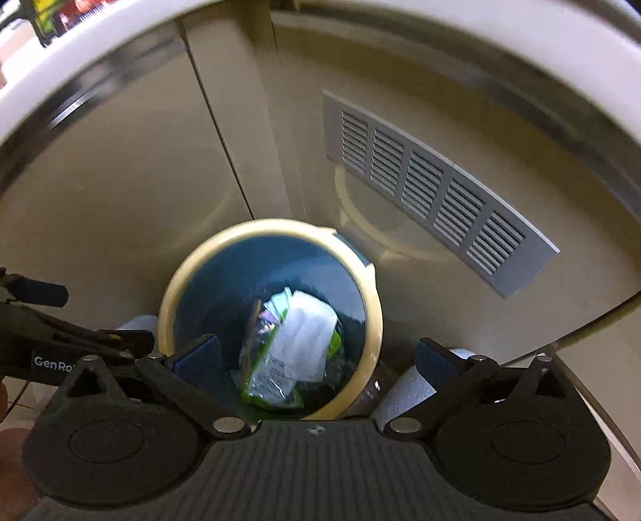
In this picture, how far from the camera is the point at (228,153)?
A. 35.5 centimetres
B. 12.4 centimetres
C. 60.2 centimetres
D. 20.9 centimetres
=> A. 35.5 centimetres
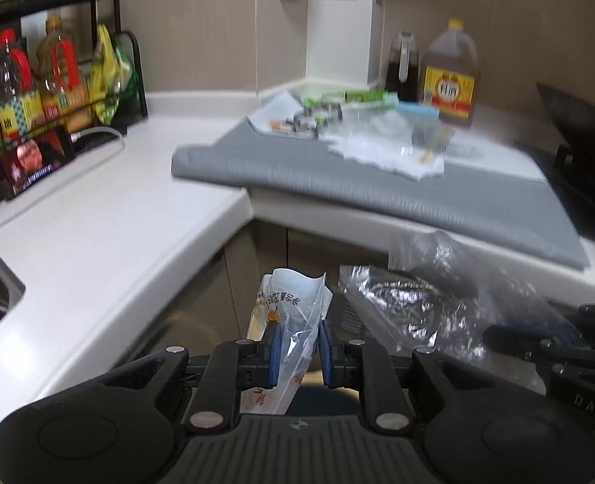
In this picture, how far from the camera is the point at (271,357)?
A. 10.5 centimetres
B. 23.0 centimetres
=> A. 10.5 centimetres
